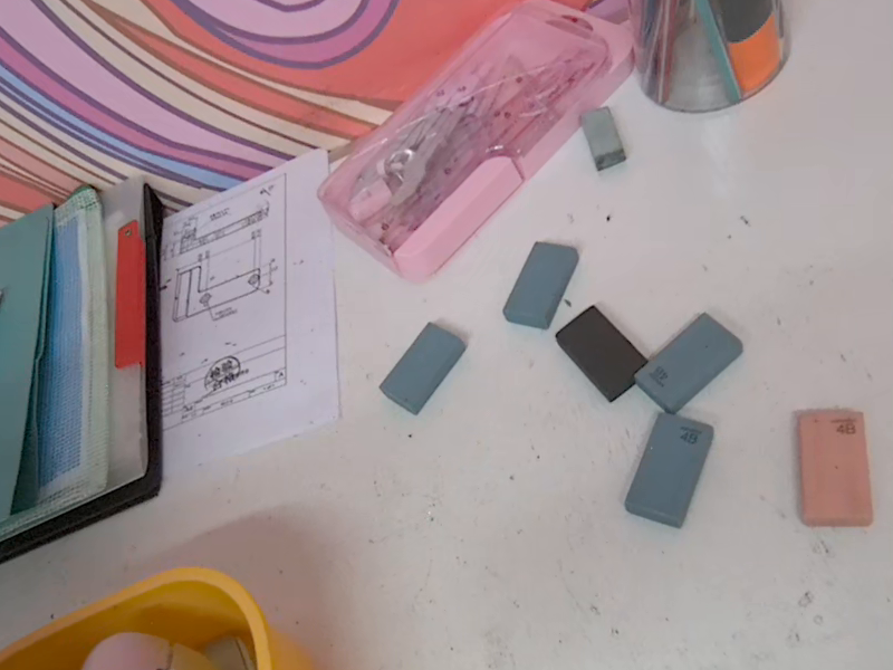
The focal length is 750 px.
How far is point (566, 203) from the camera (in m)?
0.437
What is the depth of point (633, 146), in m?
0.441
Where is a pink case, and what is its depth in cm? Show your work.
Position in the image: (440, 163)
Opposite edges: (361, 243), (587, 15)
Apparent span = sqrt((587 - 361)^2 + (243 - 15)^2) = 321 px
True span ≈ 20.1 cm
Depth = focal length * true span / apparent span = 750 * 20.1 / 321 = 47.0 cm
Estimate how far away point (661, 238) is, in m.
0.406
